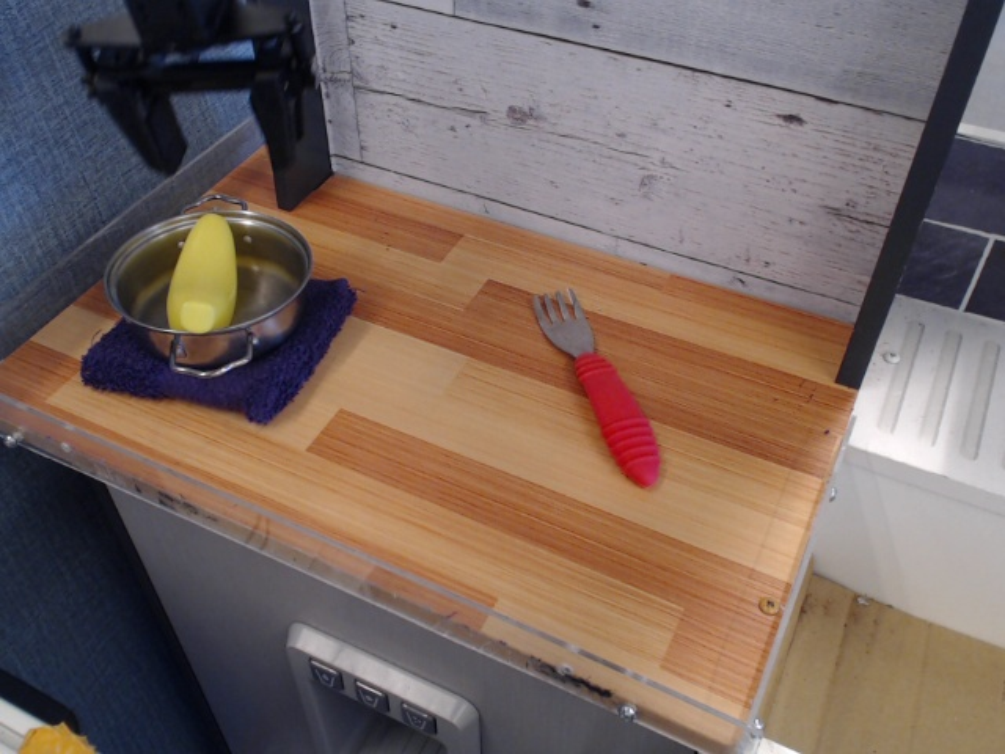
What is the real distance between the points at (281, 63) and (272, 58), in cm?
0.4
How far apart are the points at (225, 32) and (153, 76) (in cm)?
4.2
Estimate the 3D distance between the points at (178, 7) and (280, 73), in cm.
4.5
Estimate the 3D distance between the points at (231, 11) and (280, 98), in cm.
4.1
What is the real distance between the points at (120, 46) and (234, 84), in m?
0.046
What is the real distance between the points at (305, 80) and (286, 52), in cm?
1.5
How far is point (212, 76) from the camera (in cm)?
40.3
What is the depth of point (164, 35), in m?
0.383
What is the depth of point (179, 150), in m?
0.448
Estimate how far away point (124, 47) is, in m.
0.390
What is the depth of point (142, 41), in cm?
38.6
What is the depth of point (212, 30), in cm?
38.9
